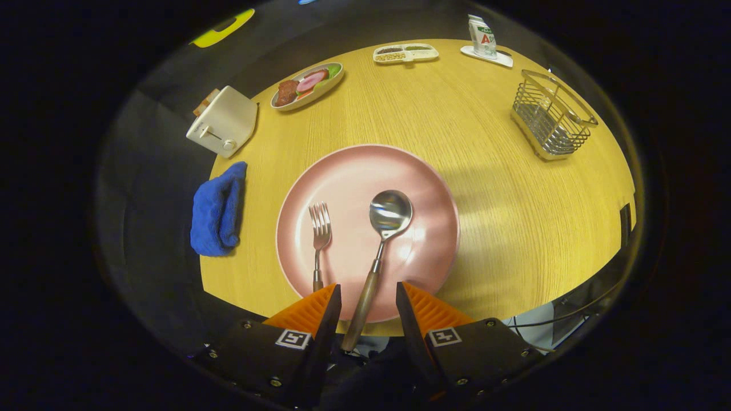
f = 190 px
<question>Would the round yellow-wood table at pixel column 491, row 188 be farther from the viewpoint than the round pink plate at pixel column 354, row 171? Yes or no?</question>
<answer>no</answer>
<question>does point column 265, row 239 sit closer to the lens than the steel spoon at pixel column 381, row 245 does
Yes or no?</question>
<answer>no</answer>
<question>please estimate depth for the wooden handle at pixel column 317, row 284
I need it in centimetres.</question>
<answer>17.5 cm</answer>
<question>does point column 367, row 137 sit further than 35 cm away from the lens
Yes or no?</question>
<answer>no</answer>
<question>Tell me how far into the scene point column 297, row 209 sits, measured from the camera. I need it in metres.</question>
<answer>0.213 m</answer>
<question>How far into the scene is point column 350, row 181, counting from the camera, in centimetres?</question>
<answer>20.4 cm</answer>
